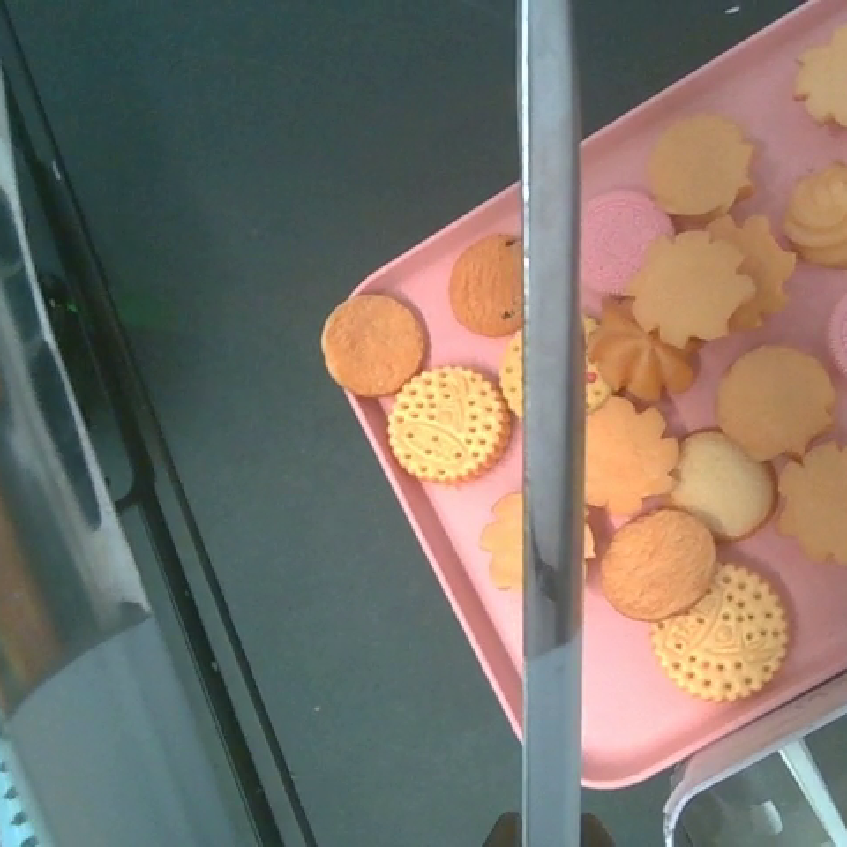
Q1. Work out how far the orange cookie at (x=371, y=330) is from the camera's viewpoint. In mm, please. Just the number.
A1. 314

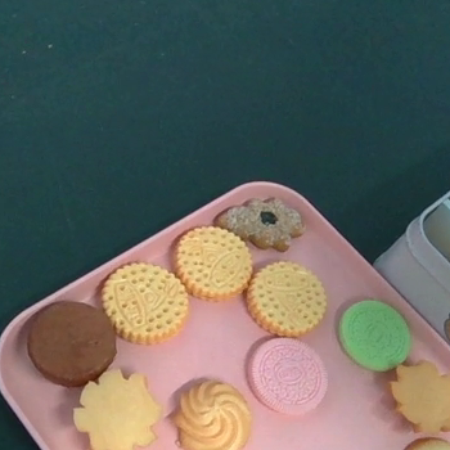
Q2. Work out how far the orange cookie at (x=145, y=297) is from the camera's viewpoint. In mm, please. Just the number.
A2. 306

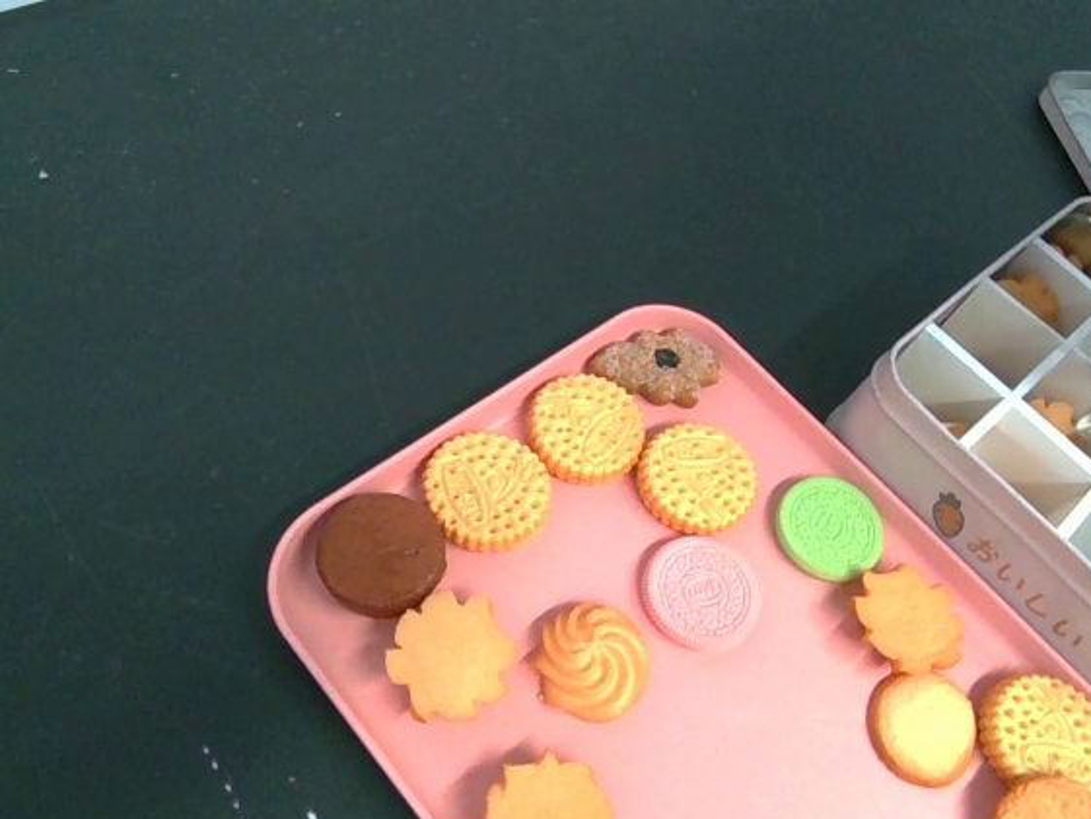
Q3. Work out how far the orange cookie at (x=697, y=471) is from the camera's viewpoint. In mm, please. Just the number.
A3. 332

